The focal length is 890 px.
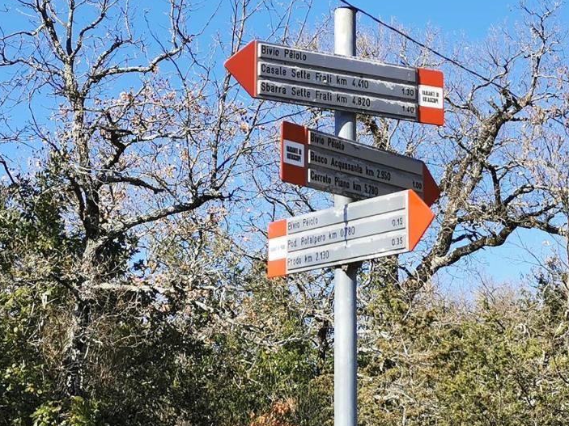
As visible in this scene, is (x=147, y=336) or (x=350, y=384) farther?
(x=147, y=336)

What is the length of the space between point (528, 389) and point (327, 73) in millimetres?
5878

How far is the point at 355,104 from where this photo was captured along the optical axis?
4.41m

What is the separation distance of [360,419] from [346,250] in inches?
267

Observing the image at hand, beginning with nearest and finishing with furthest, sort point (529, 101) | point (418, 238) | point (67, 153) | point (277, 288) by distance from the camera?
point (418, 238) → point (67, 153) → point (277, 288) → point (529, 101)

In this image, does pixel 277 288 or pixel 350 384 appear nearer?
pixel 350 384

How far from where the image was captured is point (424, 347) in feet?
32.2

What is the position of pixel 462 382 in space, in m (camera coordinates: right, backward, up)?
(1.83, -9.04, -1.74)

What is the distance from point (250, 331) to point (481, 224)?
24.9 ft

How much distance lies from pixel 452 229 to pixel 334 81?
12.5 metres

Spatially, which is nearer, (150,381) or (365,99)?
(365,99)

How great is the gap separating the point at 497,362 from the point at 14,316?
5.22 meters

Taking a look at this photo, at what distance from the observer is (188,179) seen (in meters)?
9.37

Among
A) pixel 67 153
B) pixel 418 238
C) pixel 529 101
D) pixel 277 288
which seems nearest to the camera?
pixel 418 238

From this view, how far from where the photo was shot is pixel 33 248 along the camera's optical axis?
32.8 ft

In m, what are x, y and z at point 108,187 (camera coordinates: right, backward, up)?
(-2.05, -10.38, 0.30)

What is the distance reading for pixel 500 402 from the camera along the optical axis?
9.03m

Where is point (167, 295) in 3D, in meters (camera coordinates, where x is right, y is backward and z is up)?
(-1.31, -9.95, -0.92)

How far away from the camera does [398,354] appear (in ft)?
33.3

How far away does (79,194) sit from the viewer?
10006 millimetres

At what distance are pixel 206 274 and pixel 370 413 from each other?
8.15ft

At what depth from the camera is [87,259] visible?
9.97 meters

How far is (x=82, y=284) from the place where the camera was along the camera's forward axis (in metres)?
9.87
